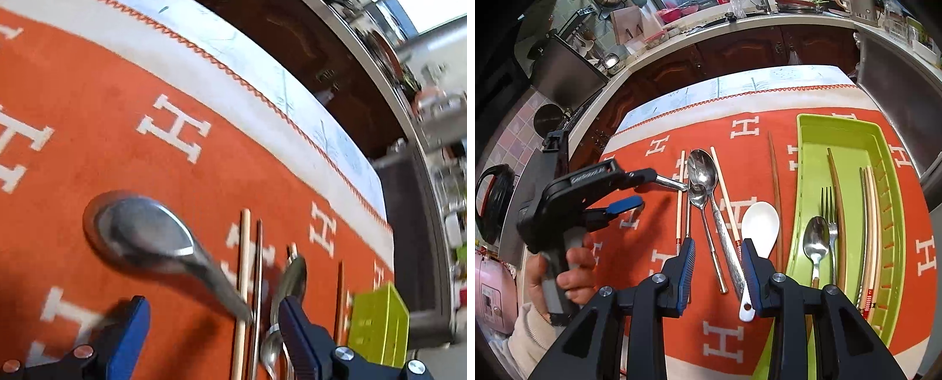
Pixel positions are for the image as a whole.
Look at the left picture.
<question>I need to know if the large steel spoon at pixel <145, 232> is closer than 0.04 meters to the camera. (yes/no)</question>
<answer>no</answer>
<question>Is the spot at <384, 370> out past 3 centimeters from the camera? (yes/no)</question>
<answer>yes</answer>
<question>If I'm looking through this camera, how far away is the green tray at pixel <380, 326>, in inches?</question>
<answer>8 inches</answer>
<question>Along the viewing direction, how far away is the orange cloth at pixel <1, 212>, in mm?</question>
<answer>86 millimeters</answer>
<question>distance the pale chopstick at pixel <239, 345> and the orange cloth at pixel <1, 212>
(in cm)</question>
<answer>15 centimeters</answer>
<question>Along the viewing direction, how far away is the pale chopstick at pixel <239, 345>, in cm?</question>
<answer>14 centimeters</answer>
